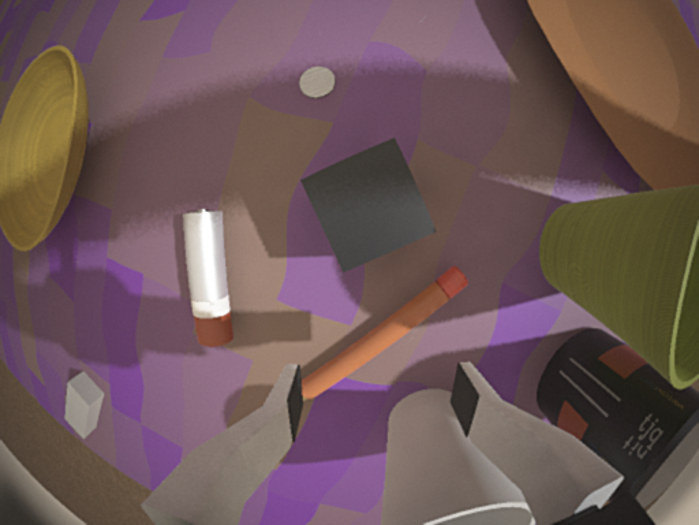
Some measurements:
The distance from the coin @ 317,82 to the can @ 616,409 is 8.8 in.
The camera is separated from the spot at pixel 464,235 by 5.7 in.
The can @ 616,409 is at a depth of 3.5 in.
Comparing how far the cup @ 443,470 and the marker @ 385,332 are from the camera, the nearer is the cup.
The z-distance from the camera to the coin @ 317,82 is 5.2 in.
